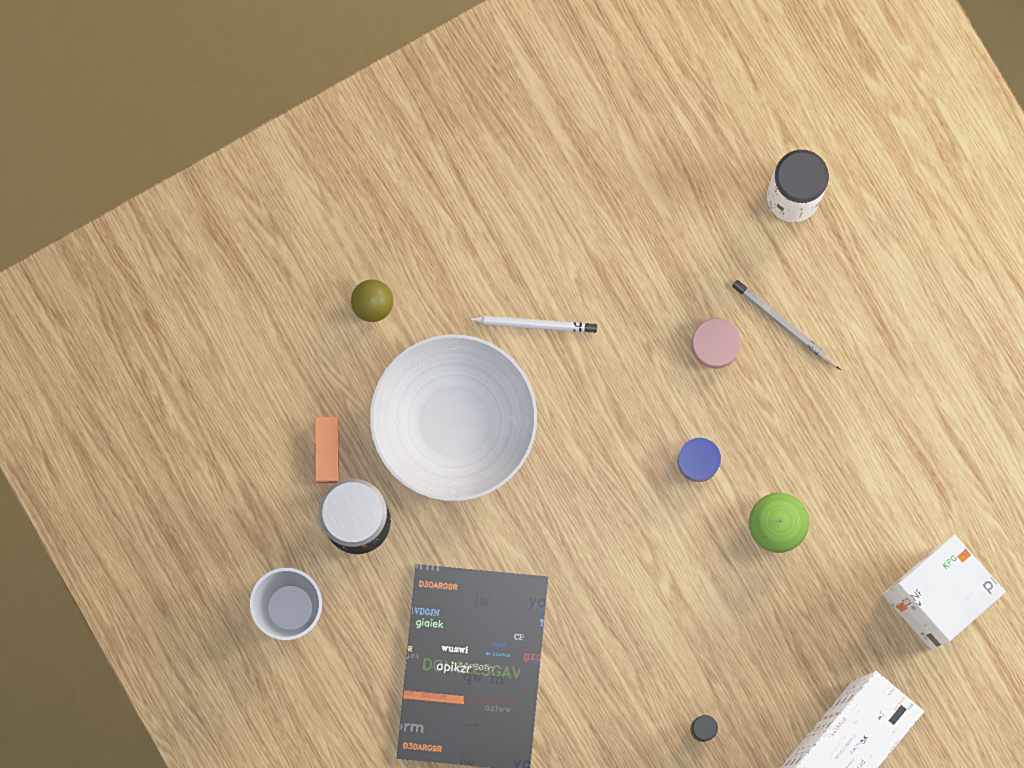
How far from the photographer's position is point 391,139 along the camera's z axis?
4.052m

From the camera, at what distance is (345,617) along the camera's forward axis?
4000mm

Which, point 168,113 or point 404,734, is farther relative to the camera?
point 168,113

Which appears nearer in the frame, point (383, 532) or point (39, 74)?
point (383, 532)

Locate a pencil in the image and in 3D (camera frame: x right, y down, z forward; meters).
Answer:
[783,323], at (0.271, -0.060, 4.021)

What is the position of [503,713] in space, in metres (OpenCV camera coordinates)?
(-0.008, 0.325, 3.978)

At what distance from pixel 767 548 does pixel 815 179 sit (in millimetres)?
368

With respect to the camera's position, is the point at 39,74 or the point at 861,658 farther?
the point at 39,74

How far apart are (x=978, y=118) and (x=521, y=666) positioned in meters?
0.718

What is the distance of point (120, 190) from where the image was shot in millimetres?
4952

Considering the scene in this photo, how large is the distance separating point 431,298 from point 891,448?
483mm

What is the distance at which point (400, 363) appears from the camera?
398.9 cm

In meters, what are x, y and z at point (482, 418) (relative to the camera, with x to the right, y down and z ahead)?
(-0.029, 0.034, 4.017)

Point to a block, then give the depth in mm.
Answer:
(326, 449), 4000 mm

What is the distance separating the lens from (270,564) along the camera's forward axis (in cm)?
400.6

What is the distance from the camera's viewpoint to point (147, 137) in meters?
4.959

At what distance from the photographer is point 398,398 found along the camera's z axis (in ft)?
13.146

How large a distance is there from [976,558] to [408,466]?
22.51 inches

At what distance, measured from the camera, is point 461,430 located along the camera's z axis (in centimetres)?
401.6
